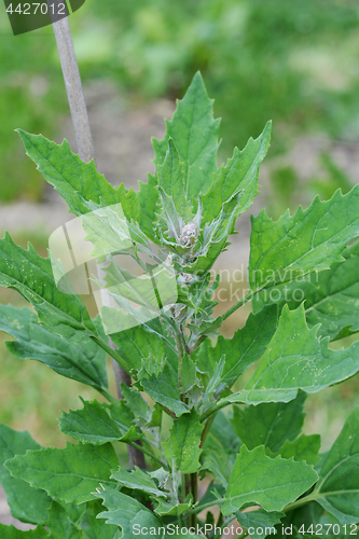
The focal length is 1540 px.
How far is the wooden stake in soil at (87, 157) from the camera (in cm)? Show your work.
Opposite edges: (61, 17), (140, 467)
True span ~ 27.7 cm
Span in pixels = sqrt((140 - 61)**2 + (467 - 17)**2) = 457 px
Distance from the camera = focal length * true span / span in pixels = 1540 * 27.7 / 457 = 93.3 cm
